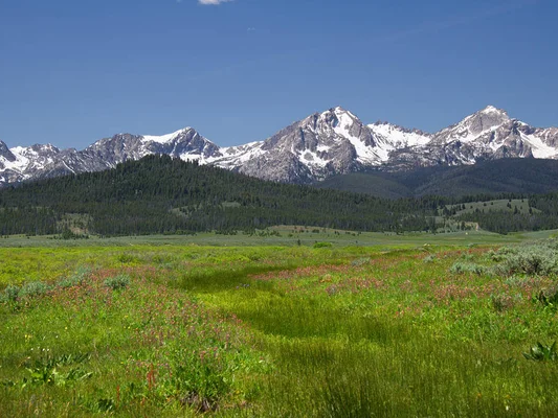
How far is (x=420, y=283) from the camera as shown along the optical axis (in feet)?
57.3

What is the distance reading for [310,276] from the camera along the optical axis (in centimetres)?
2593

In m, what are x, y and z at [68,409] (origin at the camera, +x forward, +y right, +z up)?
(5.57, -2.62, -2.50)

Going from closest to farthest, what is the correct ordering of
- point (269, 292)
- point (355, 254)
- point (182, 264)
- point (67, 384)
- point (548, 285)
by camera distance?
point (67, 384) < point (548, 285) < point (269, 292) < point (182, 264) < point (355, 254)

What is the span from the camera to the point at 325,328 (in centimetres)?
1222

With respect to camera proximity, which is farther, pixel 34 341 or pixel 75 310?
pixel 75 310

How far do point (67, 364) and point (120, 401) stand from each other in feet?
10.8

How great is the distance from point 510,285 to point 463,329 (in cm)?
545

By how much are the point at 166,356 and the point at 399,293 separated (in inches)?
399

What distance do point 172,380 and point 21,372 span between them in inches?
130

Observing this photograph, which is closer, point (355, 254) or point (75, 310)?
point (75, 310)

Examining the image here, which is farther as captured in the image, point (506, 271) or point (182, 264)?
point (182, 264)

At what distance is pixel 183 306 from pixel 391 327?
677 centimetres

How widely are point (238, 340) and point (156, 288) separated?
11041 millimetres

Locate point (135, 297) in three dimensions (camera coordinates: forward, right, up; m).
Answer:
(16.66, -5.35, -3.31)

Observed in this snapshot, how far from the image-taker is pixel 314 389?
5.95 metres

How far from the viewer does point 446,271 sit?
68.3 feet

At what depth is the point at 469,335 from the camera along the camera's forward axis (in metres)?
10.0

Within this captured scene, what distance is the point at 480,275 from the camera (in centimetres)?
1834

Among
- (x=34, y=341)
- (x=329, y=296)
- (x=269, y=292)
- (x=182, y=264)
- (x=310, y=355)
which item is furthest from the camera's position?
(x=182, y=264)

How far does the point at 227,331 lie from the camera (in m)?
10.5

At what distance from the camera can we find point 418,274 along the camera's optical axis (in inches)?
822

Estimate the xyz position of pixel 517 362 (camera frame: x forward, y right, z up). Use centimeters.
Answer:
(728, 393, -253)
